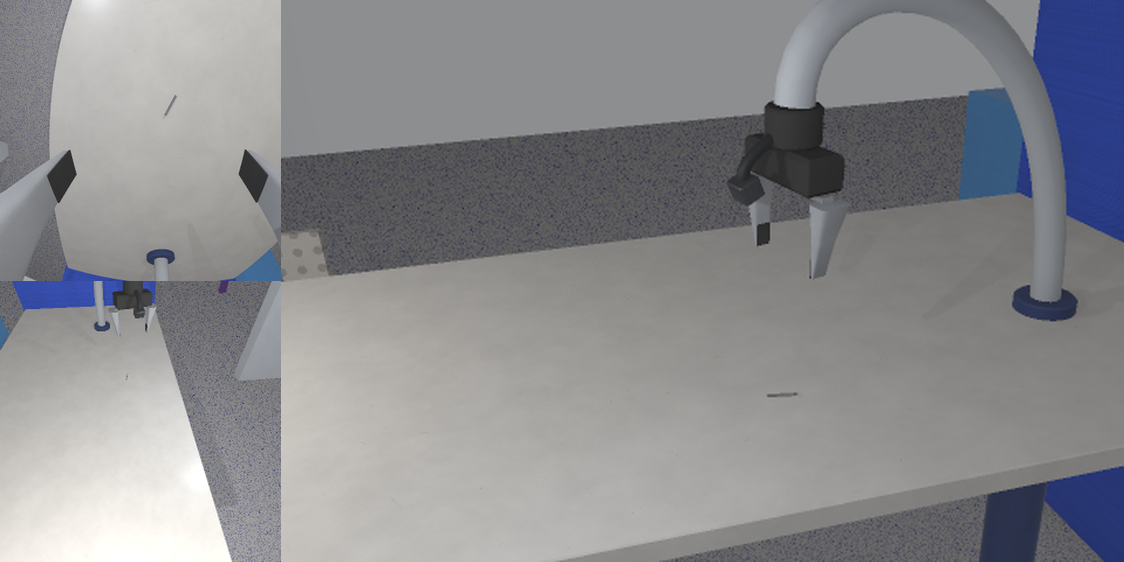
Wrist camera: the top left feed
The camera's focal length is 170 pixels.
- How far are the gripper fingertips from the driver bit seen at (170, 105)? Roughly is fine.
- approximately 20 centimetres
